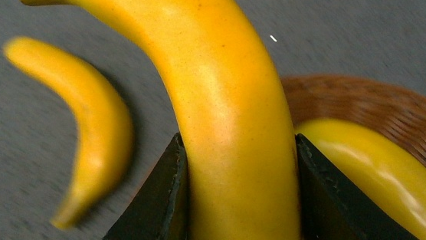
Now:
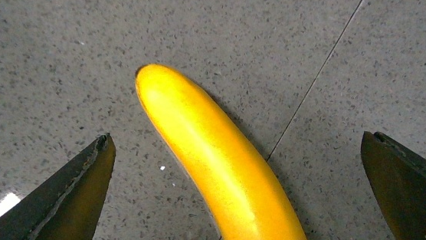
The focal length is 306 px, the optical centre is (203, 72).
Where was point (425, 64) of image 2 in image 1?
hidden
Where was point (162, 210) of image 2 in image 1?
[62, 130]
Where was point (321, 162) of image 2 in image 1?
[152, 76]
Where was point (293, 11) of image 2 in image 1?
hidden
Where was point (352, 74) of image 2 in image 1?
hidden
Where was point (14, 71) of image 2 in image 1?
out of view
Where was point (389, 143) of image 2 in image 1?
on the gripper
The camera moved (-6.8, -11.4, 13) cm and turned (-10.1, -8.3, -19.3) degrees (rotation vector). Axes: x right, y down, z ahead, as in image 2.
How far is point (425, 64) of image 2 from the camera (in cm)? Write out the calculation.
Same point in image 1: hidden, so can't triangulate
Estimated depth: about 21.6 cm
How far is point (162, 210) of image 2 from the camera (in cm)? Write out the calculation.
Same point in image 1: (62, 130)
Lens distortion: small
With the camera's turn undone = (62, 130) rotated by (10.1, 8.3, 19.3) degrees = (111, 35)
Shift in y = 35 - 210 = -175 px
Pixels from centre = 35 - 72 = -37 px
Depth = (focal length * move down - pixels from centre * move ahead) / shift = (306 * (-11.4) - (-37) * 13) / (-175) = (-3488.4 - (-481)) / (-175) = -3007.4 / (-175) = 17.2 cm
